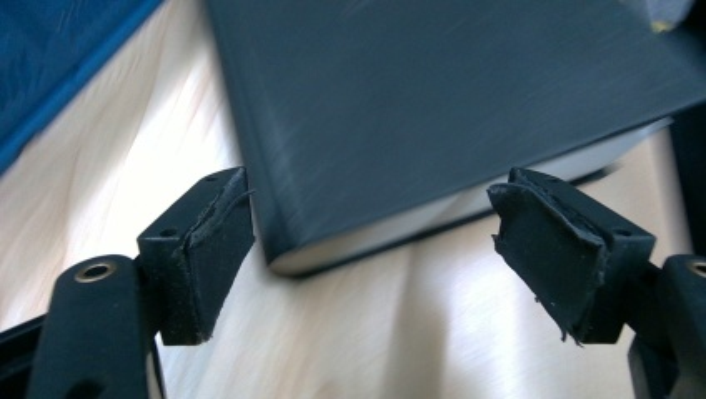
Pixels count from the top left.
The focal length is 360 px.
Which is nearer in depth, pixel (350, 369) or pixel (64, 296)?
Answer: Should be pixel (64, 296).
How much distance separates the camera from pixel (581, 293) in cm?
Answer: I'd estimate 7.2 centimetres.
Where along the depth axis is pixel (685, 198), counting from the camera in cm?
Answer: Roughly 16.1 centimetres from the viewpoint.
